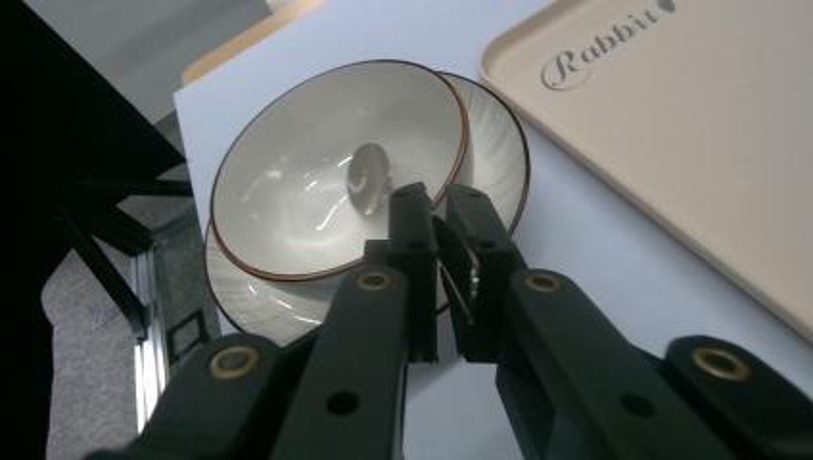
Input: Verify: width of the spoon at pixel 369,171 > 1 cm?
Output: Yep
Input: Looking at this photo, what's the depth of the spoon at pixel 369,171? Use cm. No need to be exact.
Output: Estimated at 21 cm.
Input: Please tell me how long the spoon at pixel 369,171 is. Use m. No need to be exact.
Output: It comes to about 0.03 m.
